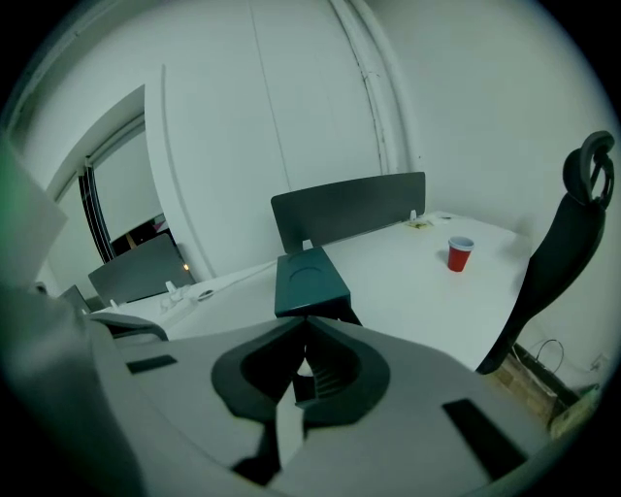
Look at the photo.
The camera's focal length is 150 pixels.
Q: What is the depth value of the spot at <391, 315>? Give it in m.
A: About 0.27 m from the camera.
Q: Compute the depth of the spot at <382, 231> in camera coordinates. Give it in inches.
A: The depth is 26 in.
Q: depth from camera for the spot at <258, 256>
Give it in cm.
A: That's 69 cm.
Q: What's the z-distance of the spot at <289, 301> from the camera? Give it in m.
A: 0.28 m or so.
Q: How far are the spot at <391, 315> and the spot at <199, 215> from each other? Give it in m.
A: I get 0.77 m.
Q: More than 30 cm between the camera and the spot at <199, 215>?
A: Yes
